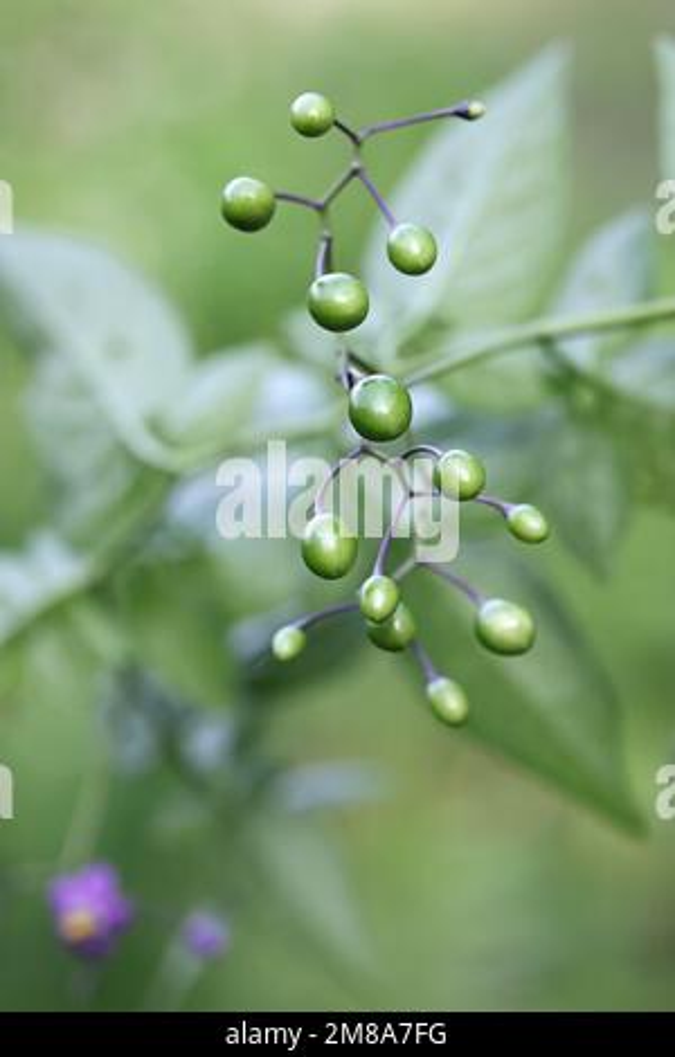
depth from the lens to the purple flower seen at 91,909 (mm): 433
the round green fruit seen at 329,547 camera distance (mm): 284
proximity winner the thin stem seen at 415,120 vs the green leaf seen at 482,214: thin stem
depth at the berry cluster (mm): 284
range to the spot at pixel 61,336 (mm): 398
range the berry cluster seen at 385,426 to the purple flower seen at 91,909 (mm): 177
